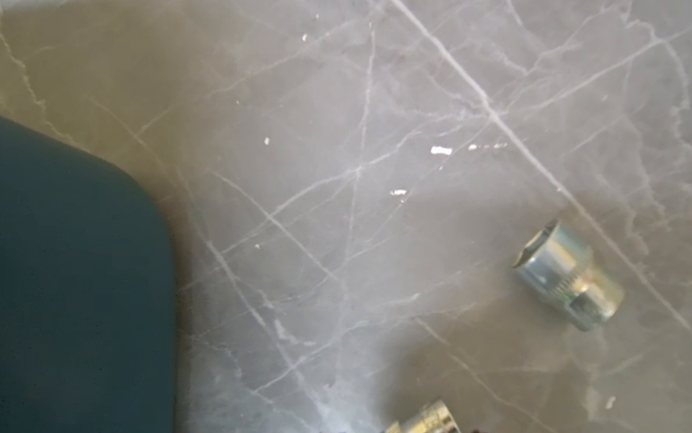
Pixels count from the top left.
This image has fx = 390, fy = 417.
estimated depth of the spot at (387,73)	12 cm
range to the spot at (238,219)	13 cm
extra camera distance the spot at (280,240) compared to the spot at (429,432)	4 cm
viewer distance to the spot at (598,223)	10 cm
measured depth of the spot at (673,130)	10 cm
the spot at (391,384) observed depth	11 cm
